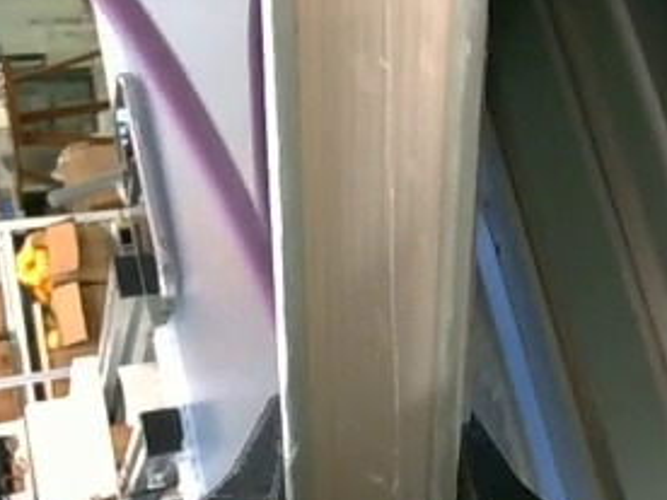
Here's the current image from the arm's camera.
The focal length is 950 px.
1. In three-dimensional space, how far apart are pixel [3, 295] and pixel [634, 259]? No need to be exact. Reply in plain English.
They're about 358 cm apart.
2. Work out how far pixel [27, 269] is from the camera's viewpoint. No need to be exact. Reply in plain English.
352 cm or so.
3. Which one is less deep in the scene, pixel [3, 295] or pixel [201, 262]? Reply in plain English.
Pixel [201, 262] sits closer.
